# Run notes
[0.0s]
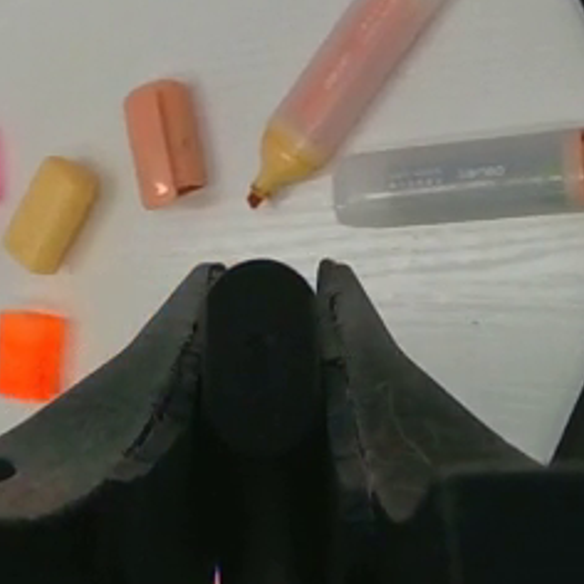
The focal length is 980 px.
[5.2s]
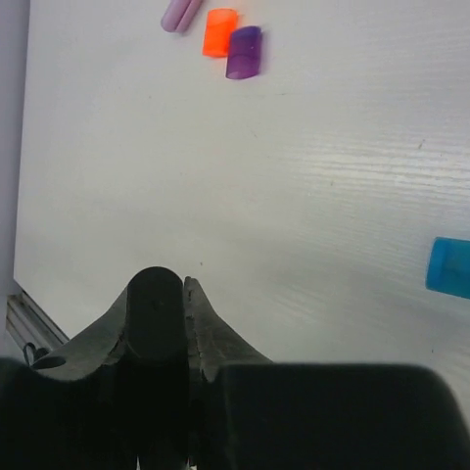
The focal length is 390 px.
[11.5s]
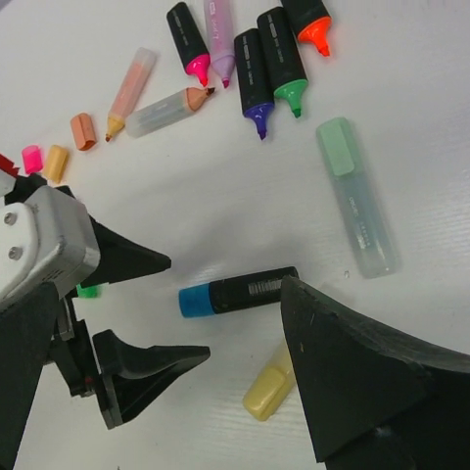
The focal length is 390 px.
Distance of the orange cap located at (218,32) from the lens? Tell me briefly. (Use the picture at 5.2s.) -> The camera is 290 mm from the orange cap located at (218,32).
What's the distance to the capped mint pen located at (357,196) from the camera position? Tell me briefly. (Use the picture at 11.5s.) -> I'd estimate 269 mm.
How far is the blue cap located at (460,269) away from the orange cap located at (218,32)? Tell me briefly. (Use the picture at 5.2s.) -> Looks like 229 mm.
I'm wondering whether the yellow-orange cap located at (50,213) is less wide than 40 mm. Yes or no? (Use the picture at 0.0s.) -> Yes.
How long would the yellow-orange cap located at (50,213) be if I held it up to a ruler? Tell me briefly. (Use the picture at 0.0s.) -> close to 43 mm
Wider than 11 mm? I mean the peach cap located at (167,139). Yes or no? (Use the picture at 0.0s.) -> Yes.
